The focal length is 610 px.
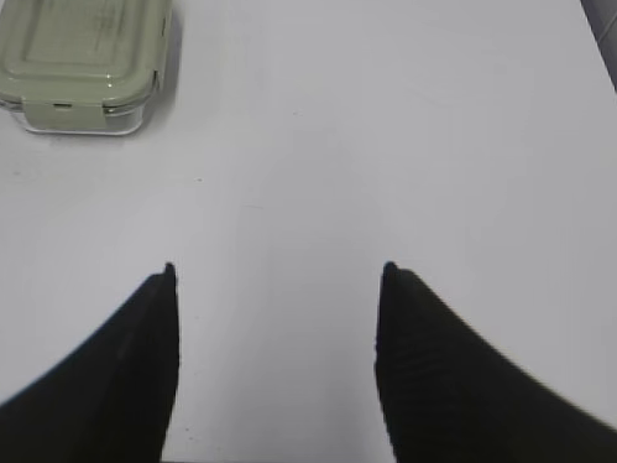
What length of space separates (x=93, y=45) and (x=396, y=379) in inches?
12.74

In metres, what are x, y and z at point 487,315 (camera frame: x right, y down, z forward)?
(0.108, 0.050, 0.376)

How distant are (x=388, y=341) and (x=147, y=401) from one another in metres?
0.045

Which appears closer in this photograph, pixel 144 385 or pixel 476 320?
pixel 144 385

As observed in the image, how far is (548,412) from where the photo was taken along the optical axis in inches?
3.00

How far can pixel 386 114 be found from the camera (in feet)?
1.466

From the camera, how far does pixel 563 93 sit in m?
0.479

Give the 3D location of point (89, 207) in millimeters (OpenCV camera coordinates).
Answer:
(-138, -15, 378)

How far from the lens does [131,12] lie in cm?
38.0

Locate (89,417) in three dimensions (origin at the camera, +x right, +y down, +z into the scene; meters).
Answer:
(-0.026, 0.022, 0.072)

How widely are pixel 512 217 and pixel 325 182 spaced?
5.00 inches

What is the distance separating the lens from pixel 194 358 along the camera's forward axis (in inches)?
13.40

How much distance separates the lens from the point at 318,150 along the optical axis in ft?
1.387

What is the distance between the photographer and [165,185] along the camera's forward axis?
0.393 meters

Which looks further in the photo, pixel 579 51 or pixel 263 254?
pixel 579 51

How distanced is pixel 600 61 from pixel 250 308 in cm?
36.1

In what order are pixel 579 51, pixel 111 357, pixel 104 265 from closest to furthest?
pixel 111 357 → pixel 104 265 → pixel 579 51

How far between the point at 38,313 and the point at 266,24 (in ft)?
0.920

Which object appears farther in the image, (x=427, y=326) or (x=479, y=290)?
(x=479, y=290)

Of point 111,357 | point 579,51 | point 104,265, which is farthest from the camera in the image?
point 579,51

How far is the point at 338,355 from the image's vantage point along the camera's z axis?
13.83 inches

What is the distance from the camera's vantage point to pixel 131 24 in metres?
0.376

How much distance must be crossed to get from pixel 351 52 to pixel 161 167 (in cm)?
18.2
